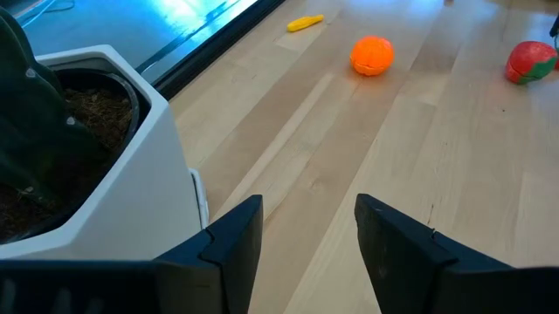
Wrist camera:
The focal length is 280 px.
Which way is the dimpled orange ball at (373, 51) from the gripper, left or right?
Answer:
Looks like right.
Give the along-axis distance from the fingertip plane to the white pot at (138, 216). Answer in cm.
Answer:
The white pot at (138, 216) is 2.7 cm ahead.
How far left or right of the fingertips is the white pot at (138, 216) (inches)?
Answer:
From here, 3.2 in left.
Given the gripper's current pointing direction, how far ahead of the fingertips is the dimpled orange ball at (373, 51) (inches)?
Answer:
Roughly 10.8 in.
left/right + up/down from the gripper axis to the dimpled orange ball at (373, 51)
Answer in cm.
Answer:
You'd move 10.1 cm right and 6.3 cm up.
